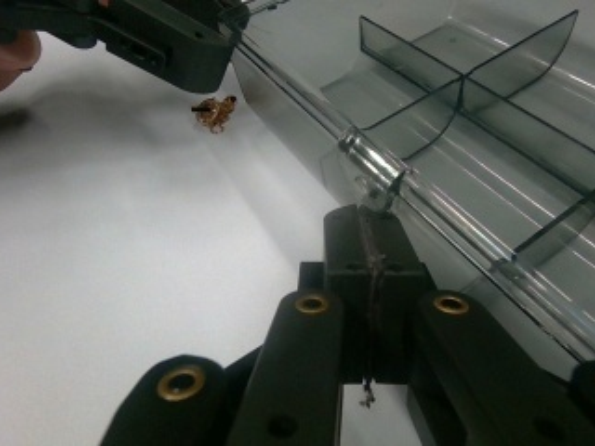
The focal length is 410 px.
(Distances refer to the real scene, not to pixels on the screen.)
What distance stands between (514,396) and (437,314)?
1.9 cm

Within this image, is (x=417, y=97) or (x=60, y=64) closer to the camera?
(x=417, y=97)

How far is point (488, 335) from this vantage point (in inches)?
2.36

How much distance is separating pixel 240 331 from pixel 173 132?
107mm

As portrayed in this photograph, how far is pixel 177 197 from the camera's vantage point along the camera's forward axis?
165 millimetres

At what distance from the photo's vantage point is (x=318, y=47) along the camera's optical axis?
0.170m

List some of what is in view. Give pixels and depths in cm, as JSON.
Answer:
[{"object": "box", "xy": [499, 140], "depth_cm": 14.4}]

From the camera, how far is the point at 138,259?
0.150 meters

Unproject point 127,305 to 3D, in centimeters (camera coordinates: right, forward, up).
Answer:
(-5.7, 14.0, -2.8)

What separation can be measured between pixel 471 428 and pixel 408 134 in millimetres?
121

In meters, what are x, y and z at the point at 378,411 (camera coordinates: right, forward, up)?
(0.020, 0.097, -0.046)

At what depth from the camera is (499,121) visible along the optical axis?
154mm

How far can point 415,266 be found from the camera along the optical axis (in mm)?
75

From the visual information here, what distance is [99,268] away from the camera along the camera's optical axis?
15.1cm

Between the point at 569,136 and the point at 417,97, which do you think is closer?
the point at 569,136

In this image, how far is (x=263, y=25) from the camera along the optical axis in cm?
15.0

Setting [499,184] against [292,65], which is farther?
[292,65]

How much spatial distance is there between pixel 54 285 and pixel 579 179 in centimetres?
18.8
